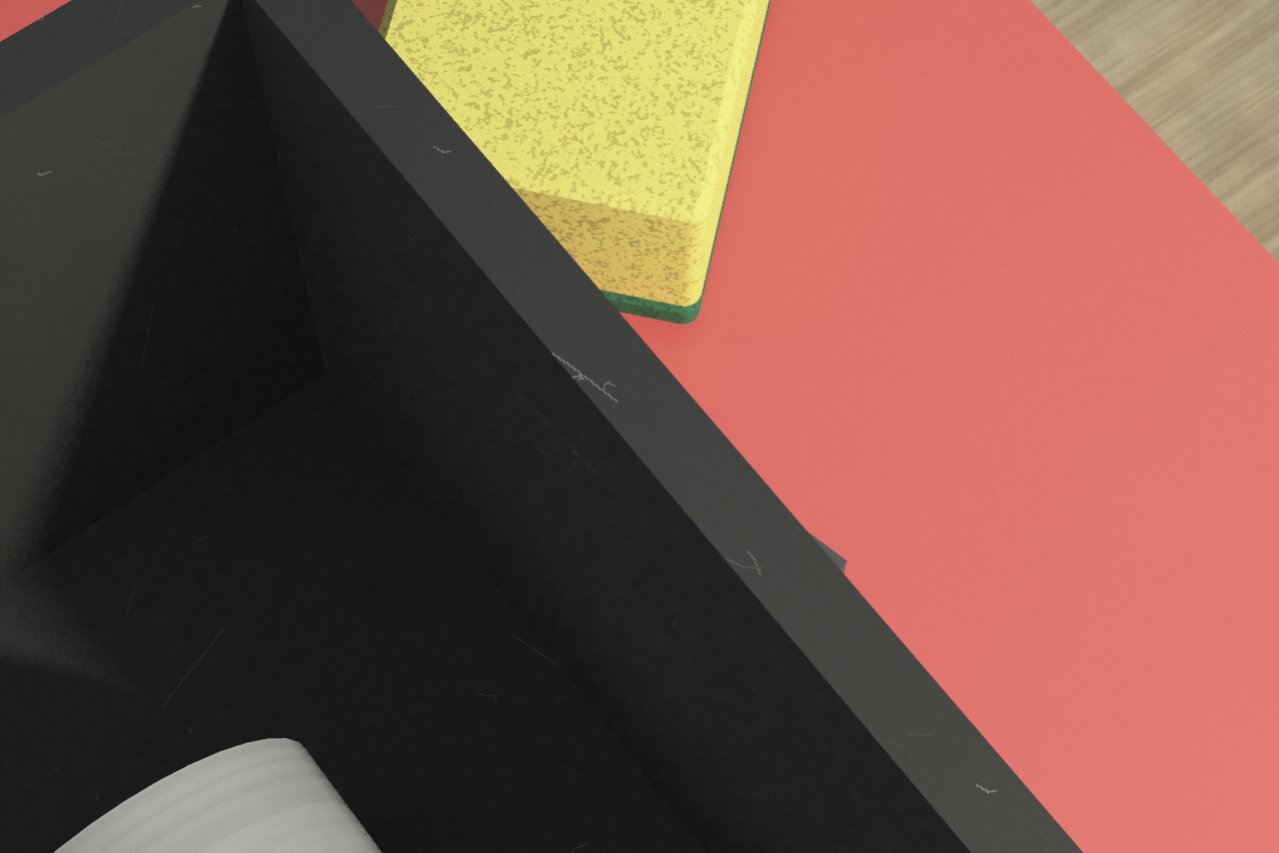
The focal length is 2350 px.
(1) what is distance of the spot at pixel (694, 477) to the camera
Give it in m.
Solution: 0.28 m.
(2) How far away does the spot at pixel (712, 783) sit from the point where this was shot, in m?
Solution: 0.35 m.
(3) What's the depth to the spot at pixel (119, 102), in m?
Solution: 0.31 m.
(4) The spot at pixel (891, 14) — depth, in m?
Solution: 0.45 m.
